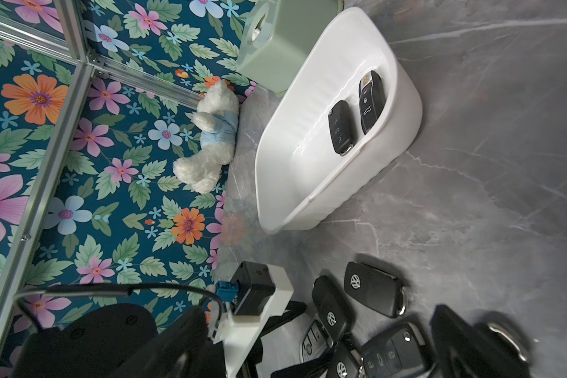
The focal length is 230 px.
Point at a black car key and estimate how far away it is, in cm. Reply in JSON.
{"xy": [371, 286], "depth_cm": 21.5}
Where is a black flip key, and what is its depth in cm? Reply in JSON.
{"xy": [334, 310], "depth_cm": 24.4}
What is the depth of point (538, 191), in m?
0.146
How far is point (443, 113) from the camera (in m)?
0.204
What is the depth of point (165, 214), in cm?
69.7
